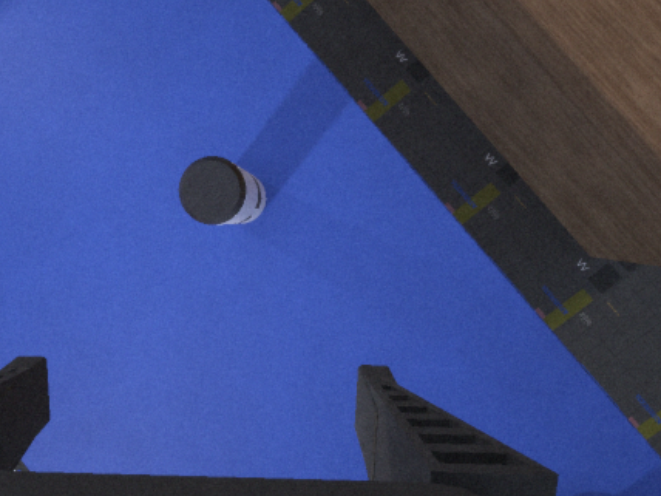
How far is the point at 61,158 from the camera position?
1.510 ft

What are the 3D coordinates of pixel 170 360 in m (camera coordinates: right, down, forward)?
(-0.174, 0.122, 0.477)

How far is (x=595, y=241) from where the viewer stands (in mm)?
1161

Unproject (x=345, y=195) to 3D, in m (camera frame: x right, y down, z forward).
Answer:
(0.013, -0.054, 0.471)

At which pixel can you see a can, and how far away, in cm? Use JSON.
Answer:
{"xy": [220, 192], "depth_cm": 33.5}

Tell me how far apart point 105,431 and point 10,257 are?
0.727 ft

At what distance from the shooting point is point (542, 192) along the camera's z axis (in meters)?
1.192

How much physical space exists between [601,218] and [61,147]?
105.4 cm

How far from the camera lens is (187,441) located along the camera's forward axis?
0.483 m

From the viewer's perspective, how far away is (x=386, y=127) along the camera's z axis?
121.1cm

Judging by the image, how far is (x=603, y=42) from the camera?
679 mm

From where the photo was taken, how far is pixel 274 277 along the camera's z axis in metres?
0.474

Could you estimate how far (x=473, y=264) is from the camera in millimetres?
478

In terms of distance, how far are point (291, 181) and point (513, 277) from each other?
3.073 feet
